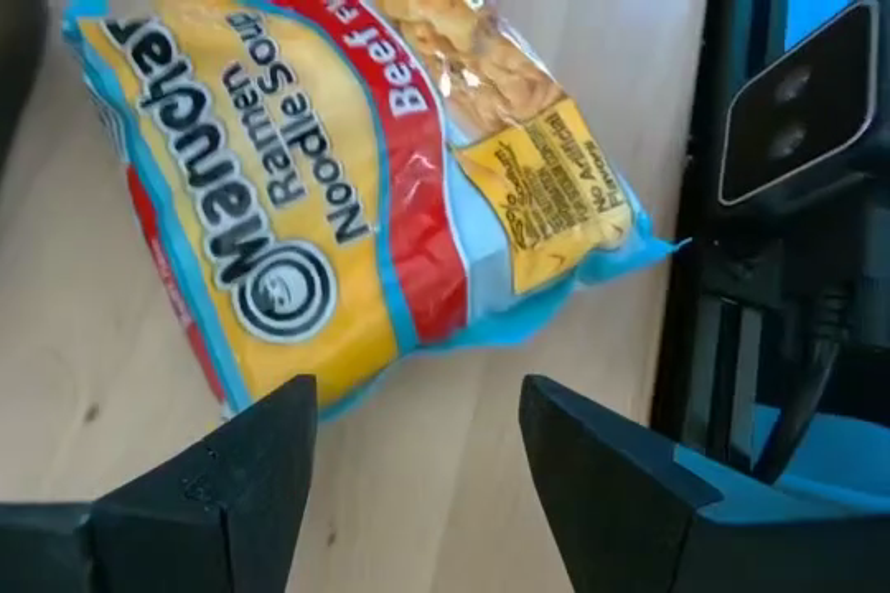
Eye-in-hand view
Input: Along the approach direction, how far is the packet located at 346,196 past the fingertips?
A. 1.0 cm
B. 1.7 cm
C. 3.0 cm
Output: C. 3.0 cm
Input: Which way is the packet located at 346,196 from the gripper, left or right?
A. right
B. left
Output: B. left
